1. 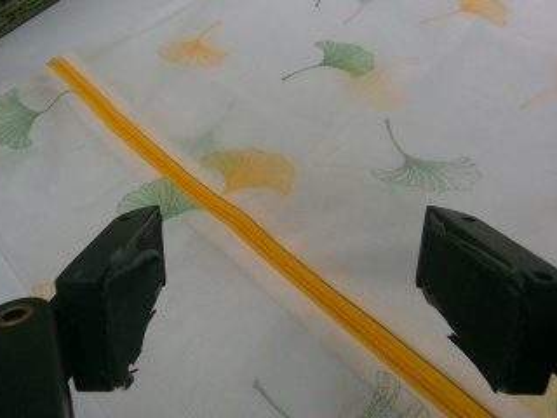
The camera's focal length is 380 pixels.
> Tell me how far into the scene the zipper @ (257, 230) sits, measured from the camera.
18.4 centimetres
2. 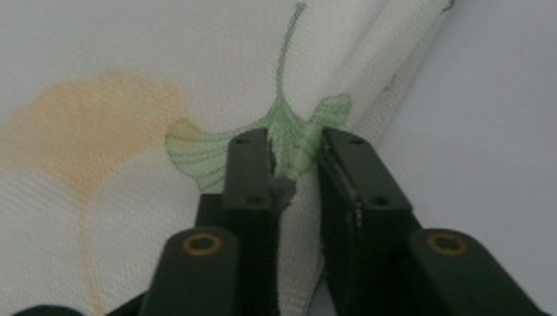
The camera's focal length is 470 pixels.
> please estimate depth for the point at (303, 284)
10.5 centimetres
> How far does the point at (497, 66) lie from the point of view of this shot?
15.2 centimetres
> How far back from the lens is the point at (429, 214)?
13.6 centimetres
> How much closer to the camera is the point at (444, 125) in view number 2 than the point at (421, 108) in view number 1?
8.6 centimetres
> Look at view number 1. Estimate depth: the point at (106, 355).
6.6 centimetres
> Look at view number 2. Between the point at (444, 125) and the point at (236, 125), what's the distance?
6.3 centimetres
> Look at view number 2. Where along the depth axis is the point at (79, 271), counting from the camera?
11.6 centimetres
